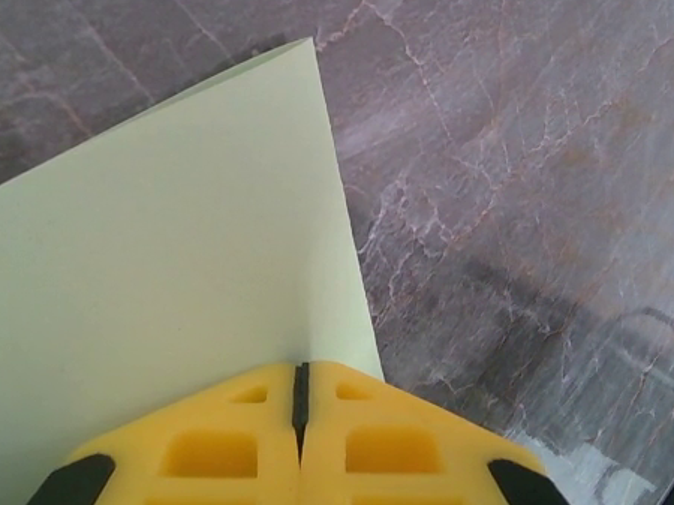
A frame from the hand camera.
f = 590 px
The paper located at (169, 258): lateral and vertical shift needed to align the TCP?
left 1.5 cm / up 3.2 cm
